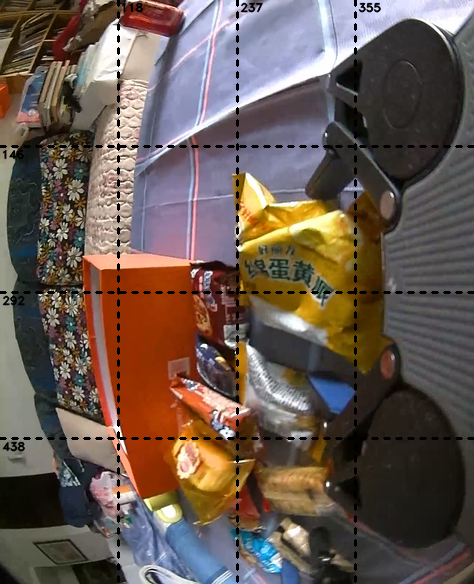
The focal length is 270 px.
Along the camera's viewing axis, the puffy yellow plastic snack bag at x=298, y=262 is 11.1cm out.
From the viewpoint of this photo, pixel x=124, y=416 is 21.0cm away.
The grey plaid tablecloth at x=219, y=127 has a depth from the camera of 21.6cm.
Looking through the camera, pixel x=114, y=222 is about 72.4cm away.
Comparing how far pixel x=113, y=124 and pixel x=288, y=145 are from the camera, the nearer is pixel x=288, y=145.
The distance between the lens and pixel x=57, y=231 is 104.4cm.
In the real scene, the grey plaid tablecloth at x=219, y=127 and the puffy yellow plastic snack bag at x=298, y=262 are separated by 17.4cm, point to point.
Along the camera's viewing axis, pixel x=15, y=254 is 107.2cm out.
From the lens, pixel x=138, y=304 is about 20.9cm away.
